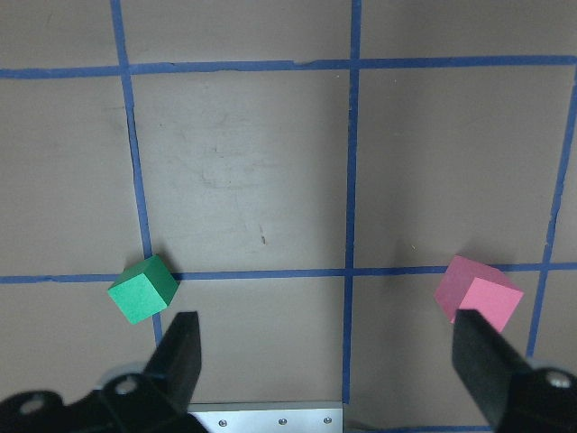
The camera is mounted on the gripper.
Prompt: Please report the distance between the lens and pixel (277, 409).
Response: Approx. 563 millimetres.

Prompt: So how far away from us is pixel (389, 258) in this picture?
Response: Approx. 507 millimetres.

Prompt: How distant is pixel (277, 409) from pixel (389, 258)?
Response: Approx. 256 millimetres.

Prompt: How far is pixel (467, 373) from me, looking through this camera?
Response: Approx. 132 millimetres.

Prompt: Distance of pixel (61, 323) from the lens?
Response: Approx. 527 millimetres.

Prompt: Which is closer to the camera if you compare pixel (149, 75) and pixel (484, 347)?
Response: Pixel (484, 347).

